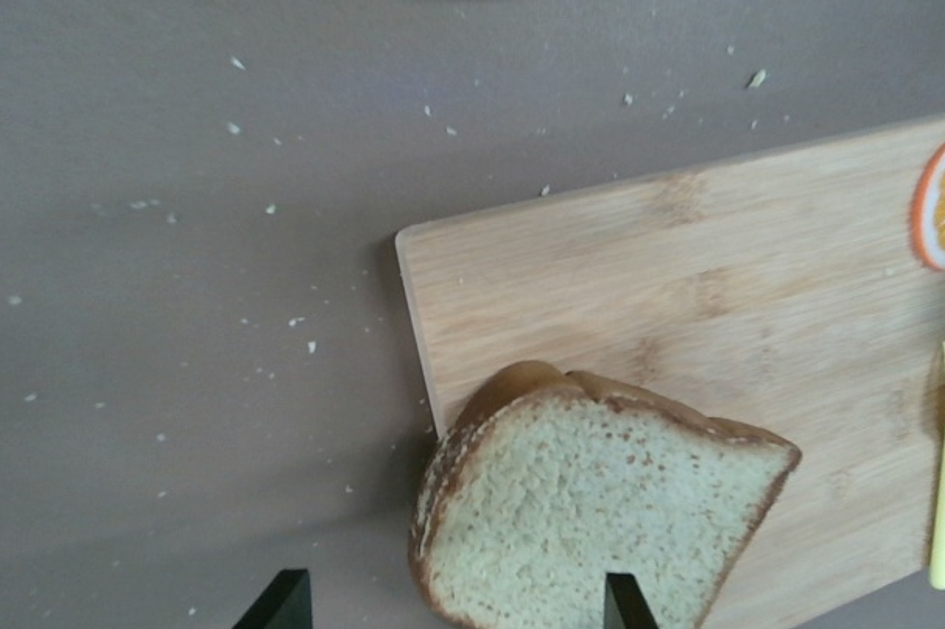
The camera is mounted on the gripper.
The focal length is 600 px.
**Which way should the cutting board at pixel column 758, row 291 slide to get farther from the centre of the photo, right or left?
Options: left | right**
right

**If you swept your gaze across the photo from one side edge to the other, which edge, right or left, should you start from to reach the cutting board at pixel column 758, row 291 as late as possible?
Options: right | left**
left

